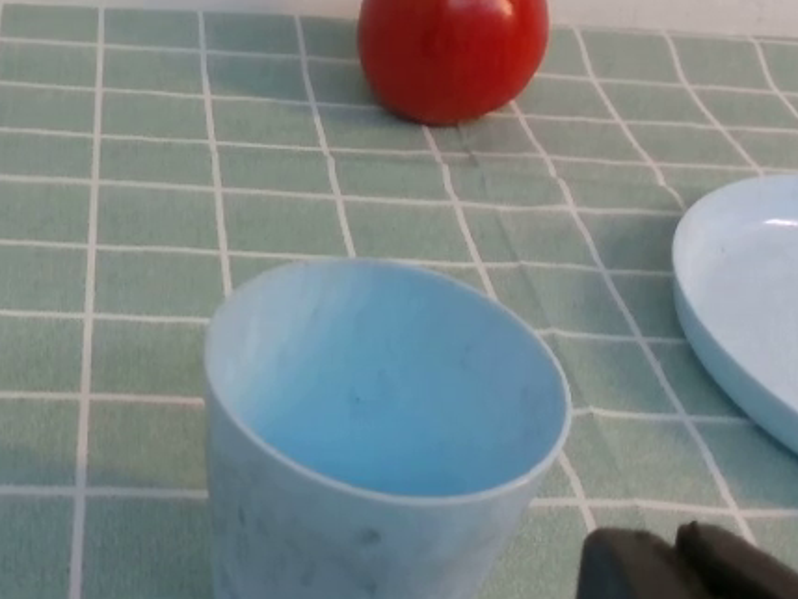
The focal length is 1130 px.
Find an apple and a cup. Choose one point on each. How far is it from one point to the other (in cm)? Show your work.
Apple: pixel (454, 19), depth ≈ 45.6 cm
Cup: pixel (380, 469), depth ≈ 28.5 cm
Offset in the image plane ≈ 16.7 cm
Depth offset = 45.6 − 28.5 = 17.1 cm
Total distance = √(offset in the image plane² + depth offset²) = √(16.7² + 17.1²) = 23.9 cm
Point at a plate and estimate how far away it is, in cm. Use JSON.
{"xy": [771, 315], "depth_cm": 40.0}
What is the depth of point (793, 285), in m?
0.415
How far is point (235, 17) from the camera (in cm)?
55.3
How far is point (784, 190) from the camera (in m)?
0.447
